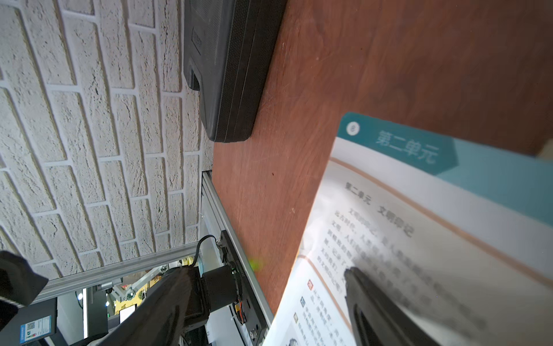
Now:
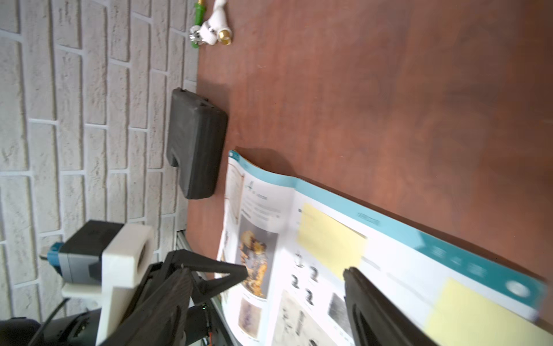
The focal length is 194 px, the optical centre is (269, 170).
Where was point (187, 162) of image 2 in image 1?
[212, 80]
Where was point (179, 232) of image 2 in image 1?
[204, 172]
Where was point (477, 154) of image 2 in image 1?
out of view
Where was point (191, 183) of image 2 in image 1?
[219, 118]
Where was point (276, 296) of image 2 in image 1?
hidden
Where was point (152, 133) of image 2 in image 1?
[164, 37]
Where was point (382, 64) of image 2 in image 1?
out of view
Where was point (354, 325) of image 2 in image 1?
on the gripper
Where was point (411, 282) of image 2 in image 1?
out of view
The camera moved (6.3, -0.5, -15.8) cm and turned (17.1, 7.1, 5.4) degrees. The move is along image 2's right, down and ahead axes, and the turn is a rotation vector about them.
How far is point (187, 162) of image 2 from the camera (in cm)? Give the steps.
In image 1: (212, 80)
Lens distortion: small, but non-square pixels can throw off triangulation
Depth ~ 41.6 cm
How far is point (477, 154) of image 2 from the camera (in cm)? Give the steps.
In image 1: out of view, so can't triangulate
Depth ~ 12.6 cm
